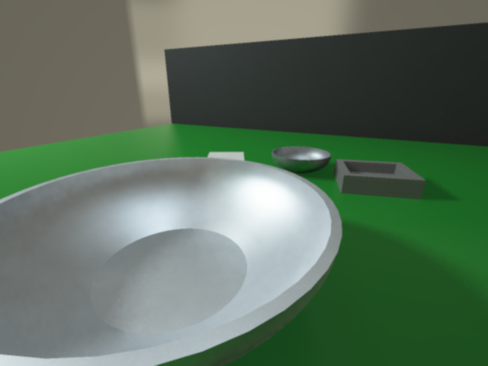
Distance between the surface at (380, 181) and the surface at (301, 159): 14.1cm
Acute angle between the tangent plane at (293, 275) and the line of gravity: 46 deg
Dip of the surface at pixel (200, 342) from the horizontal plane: 0 deg
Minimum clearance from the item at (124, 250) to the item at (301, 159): 12.6cm
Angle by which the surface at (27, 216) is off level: 65 deg
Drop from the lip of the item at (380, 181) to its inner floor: 1.4cm
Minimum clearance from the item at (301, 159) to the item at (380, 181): 0.7cm
